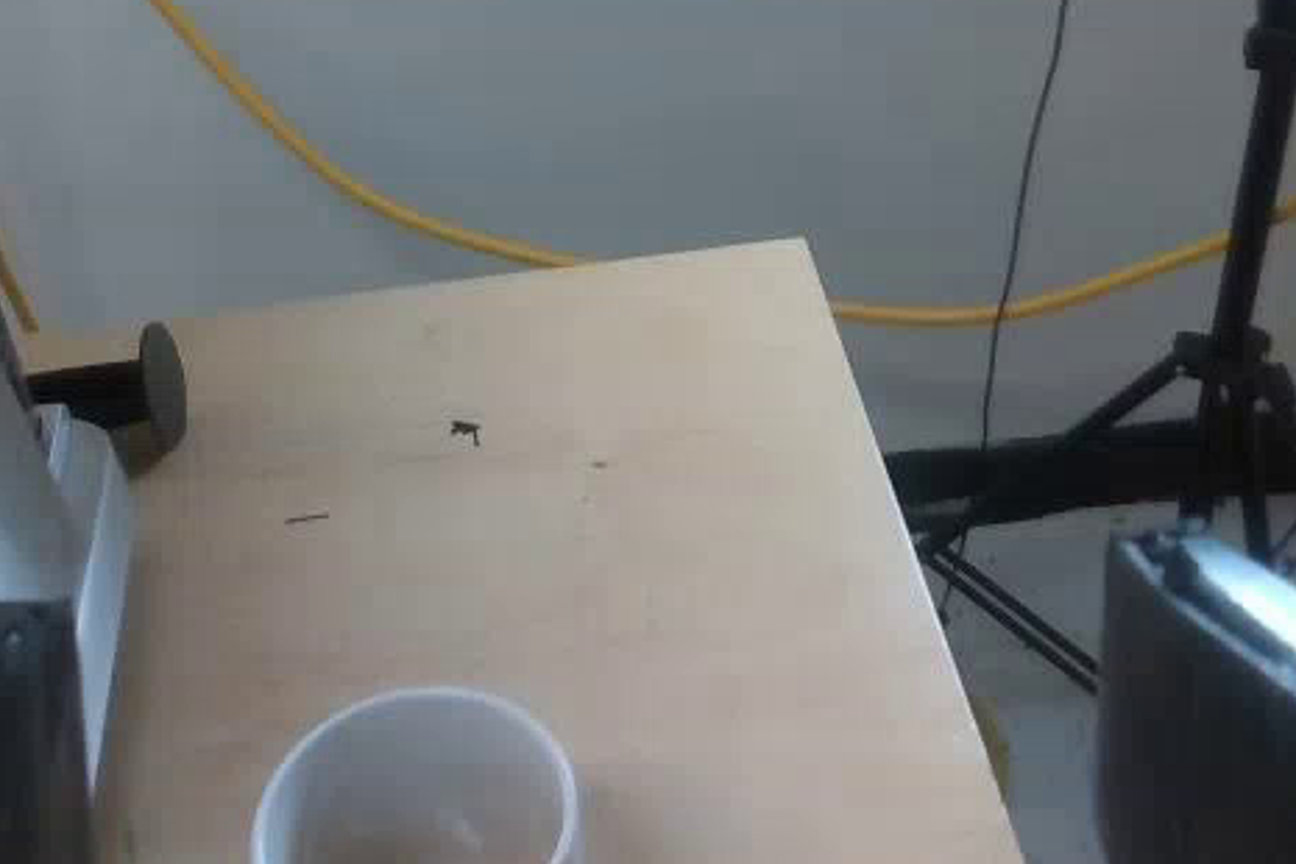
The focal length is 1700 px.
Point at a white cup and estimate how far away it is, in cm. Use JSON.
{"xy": [307, 798], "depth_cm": 43.8}
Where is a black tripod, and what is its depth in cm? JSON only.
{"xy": [1269, 163], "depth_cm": 104.3}
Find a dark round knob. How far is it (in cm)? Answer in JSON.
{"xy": [146, 391], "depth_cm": 64.9}
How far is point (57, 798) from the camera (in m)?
0.102
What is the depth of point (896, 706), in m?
0.545
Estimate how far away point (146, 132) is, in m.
1.172
